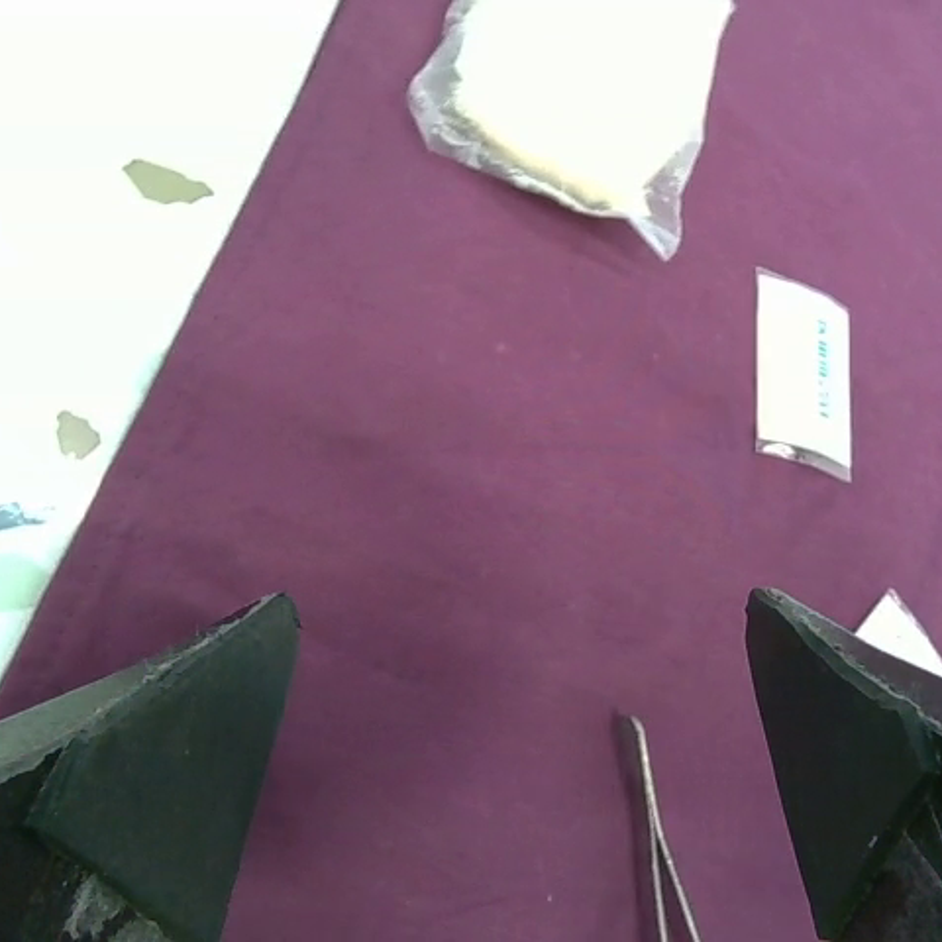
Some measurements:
From the camera's view, which way would the labelled packet at (801,322) have to be slid to move it away from the gripper, left or right?
(a) right
(b) left
Answer: (a) right
From the wrist camera's view, if the gripper slides left, is it moving toward or away from the labelled packet at (801,322)?
(a) away from
(b) toward
Answer: (a) away from
